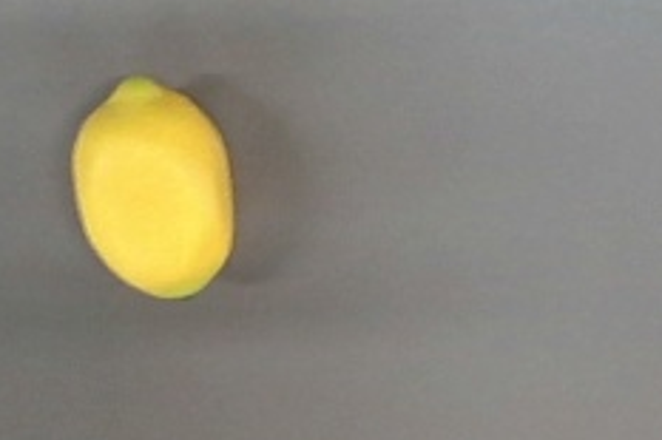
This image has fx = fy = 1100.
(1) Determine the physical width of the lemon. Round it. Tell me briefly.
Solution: The span of the lemon from edge to edge is 0.06 m.
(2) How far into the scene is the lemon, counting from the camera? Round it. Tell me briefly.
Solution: The range from the camera to the lemon is 0.43 m.
